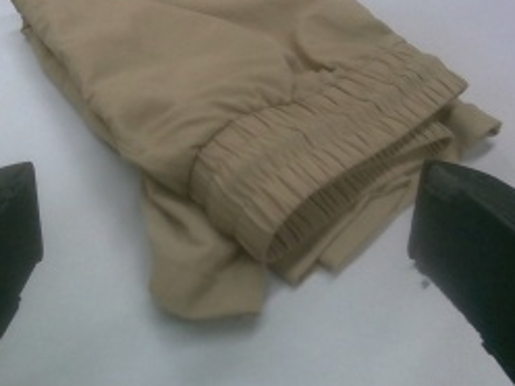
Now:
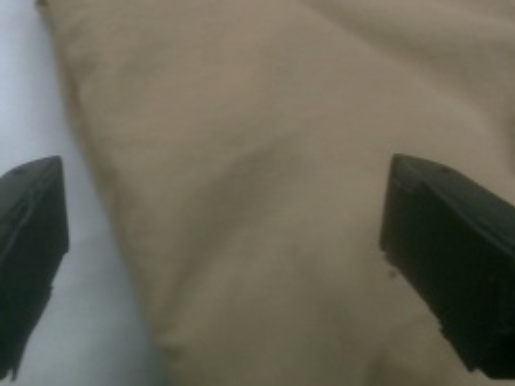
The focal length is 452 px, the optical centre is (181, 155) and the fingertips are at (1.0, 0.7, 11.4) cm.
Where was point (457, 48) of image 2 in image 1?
[248, 7]
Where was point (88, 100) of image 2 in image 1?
[59, 55]
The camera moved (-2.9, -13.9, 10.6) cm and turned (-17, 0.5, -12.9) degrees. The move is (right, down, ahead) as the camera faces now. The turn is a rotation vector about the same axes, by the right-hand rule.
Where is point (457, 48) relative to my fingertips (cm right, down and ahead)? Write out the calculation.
Match in image 1: (248, 7)
Lens distortion: small
Without the rotation = (248, 7) rotated by (17, -0.5, 12.9) degrees = (307, -138)
Shift in y = -138 - 48 = -186 px
Pixels from centre = -138 - 155 = -293 px
Depth = (focal length * move down - pixels from centre * move ahead) / shift = (452 * (-13.9) - (-293) * 10.6) / (-186) = (-6282.8 - (-3105.8)) / (-186) = -3177 / (-186) = 17.1 cm
Right of the camera = (x - centre x) * depth / focal length = (457 - 181) * 17.1 / 452 = 10.4 cm
Down from the camera = (y - centre y) * depth / focal length = (48 - 155) * 17.1 / 452 = -4.0 cm
Offset = (right, down, depth) - fingertips = (10.4, -4.0, 17.1) - (1.0, 0.7, 11.4) = (9.4, -4.7, 5.7) cm
Is that point where the fingertips would close? no
